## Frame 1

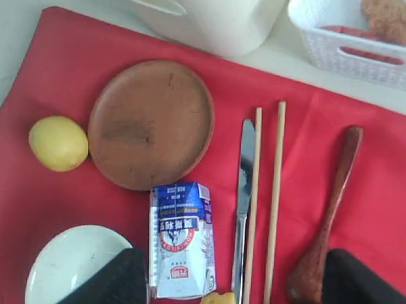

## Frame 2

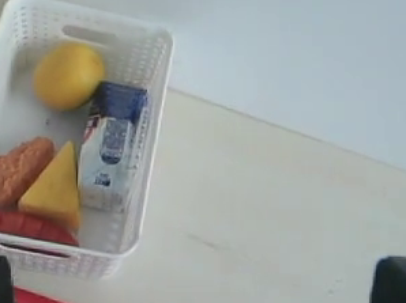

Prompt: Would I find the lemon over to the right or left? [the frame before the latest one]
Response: Left

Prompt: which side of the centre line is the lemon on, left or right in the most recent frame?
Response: Left

